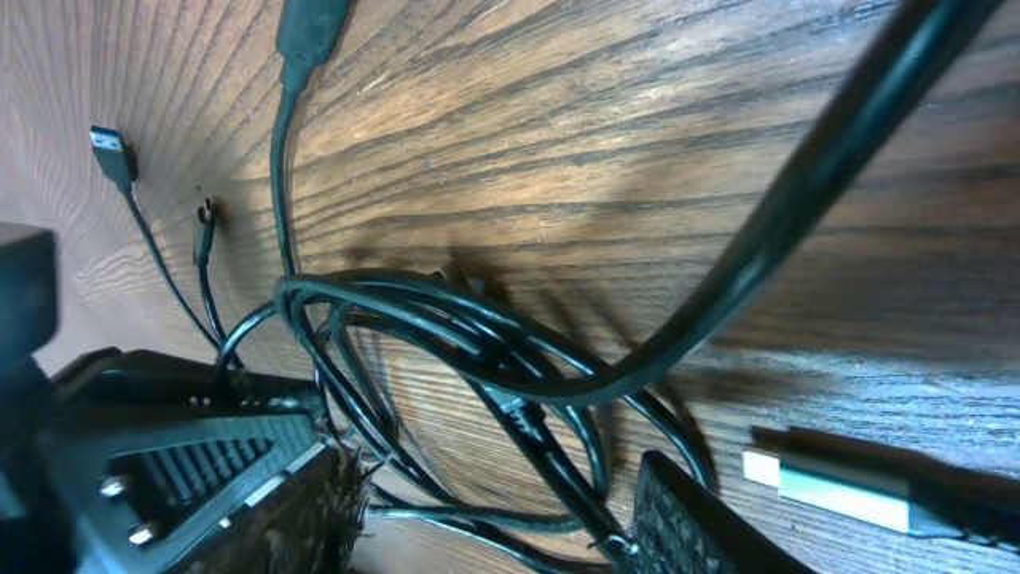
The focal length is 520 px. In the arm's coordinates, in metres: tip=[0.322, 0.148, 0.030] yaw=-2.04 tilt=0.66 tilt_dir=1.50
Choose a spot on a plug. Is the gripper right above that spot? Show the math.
Plug: pixel (112, 149)
Spot straight below the gripper: (576, 385)
Error right in the image ≈ -0.270 m
Error up in the image ≈ -0.022 m (measured in the arm's xy plane; from this camera angle, the point appears above the landing spot)
Image right, in the arm's axes = (cos(yaw), sin(yaw)) = (cos(-2.04), sin(-2.04)) = (-0.452, -0.892)
Image up, in the arm's axes = (-sin(yaw), cos(yaw)) = (0.892, -0.452)
Move = error right × image right + error up × image up = -0.270 × (-0.452, -0.892) + (-0.022) × (0.892, -0.452) = (0.102, 0.251) m
Goal = tip + move = (0.322, 0.148) + (0.102, 0.251) = (0.424, 0.399) m
Distance to move = √(0.102² + 0.251²) = 0.271 m
Lined up (within 0.02 m)? 0.271 ≥ 0.02, so no
